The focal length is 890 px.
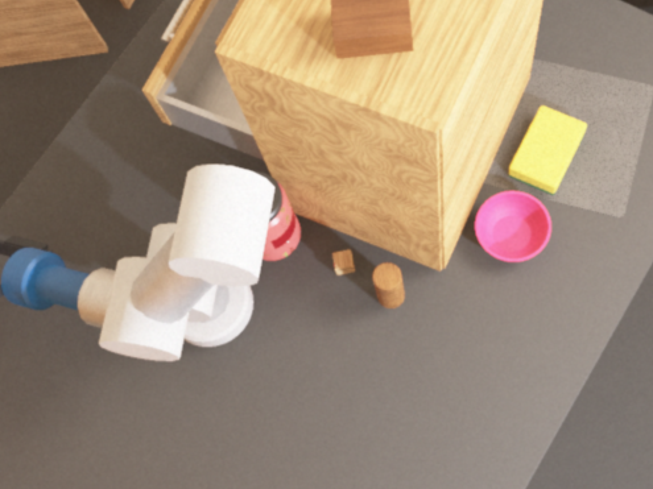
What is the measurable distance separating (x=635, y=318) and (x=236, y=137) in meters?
1.254

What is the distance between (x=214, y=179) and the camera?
83.3 centimetres

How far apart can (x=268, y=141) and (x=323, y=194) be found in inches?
4.51

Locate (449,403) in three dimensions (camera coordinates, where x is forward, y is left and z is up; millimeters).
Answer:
(1087, -151, -196)

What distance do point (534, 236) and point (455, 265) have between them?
10.9cm

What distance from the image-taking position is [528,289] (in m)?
1.122

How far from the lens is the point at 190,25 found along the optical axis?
1095 millimetres

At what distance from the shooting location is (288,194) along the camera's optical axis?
44.68 inches

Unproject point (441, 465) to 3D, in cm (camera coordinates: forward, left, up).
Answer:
(106.3, -13.8, -26.7)

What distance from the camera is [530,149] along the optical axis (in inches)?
45.45

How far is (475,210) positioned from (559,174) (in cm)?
11.8

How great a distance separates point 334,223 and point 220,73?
0.241 meters

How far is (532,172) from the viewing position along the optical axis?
1.144 meters

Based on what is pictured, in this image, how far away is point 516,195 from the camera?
1137 mm

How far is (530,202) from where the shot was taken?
113.5 centimetres

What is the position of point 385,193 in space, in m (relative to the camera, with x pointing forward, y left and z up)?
(0.971, -0.065, 0.056)

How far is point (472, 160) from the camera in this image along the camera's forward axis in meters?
1.016
